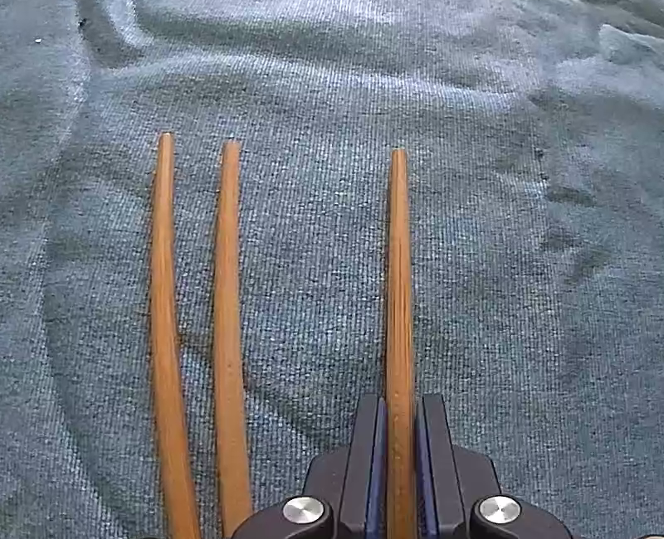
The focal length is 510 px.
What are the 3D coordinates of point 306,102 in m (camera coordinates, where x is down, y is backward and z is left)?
(-0.057, -0.167, 0.010)

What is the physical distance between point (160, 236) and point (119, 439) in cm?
5.5

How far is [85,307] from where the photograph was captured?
12.9cm

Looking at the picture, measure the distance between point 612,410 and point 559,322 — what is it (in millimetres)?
32

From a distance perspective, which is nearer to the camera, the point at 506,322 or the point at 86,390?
the point at 86,390

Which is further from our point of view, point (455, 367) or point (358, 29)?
point (358, 29)

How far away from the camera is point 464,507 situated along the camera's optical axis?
0.252 feet

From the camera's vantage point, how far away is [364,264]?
144mm

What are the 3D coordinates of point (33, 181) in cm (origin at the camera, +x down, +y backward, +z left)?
(-2.8, -14.3, 9.7)

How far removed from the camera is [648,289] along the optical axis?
15.1 centimetres

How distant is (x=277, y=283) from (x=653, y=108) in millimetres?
188

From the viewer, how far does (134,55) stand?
0.556 ft

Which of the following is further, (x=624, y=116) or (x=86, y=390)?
(x=624, y=116)

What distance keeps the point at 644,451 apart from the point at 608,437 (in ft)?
0.048

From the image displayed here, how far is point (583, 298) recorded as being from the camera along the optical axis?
0.147m

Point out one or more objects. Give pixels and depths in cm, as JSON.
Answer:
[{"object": "blue towel", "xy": [406, 16], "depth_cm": 19.4}]

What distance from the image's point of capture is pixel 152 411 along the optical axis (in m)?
0.120

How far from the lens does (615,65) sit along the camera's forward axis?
0.664ft
